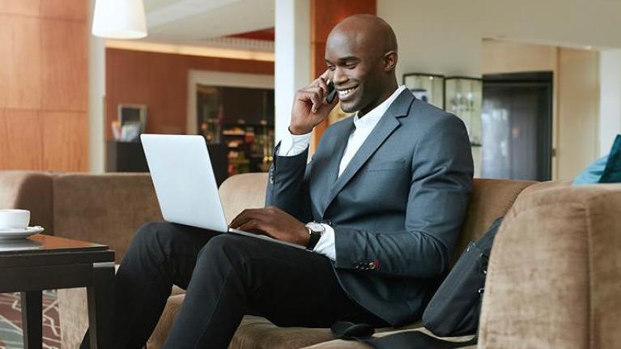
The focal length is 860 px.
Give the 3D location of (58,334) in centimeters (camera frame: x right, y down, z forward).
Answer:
(-115, 73, 393)

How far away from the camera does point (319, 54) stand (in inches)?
320

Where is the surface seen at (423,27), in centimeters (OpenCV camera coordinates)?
(117, -153, 891)

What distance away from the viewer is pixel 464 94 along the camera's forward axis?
925 cm

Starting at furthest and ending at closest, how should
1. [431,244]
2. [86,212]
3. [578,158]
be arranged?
[578,158] > [86,212] > [431,244]

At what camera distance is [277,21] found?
8.43m

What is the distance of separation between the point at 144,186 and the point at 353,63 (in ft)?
7.95

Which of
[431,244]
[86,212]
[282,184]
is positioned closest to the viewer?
[431,244]

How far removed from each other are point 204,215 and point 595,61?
455 inches

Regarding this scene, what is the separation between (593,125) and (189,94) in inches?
273

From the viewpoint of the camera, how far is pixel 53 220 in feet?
14.6

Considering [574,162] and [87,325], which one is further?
[574,162]

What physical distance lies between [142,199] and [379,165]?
8.24 ft

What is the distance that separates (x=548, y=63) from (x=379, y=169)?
444 inches

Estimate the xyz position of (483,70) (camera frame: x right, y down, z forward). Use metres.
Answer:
(2.68, -1.61, 13.28)

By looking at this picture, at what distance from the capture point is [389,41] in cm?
241

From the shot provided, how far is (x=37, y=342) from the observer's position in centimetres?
289

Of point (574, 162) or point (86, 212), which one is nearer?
point (86, 212)

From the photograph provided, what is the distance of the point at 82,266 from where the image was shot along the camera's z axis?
211 centimetres

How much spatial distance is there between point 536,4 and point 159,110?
7.44 metres

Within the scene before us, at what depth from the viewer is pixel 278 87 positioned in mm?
8312

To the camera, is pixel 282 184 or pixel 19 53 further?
pixel 19 53

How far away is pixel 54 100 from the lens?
709cm
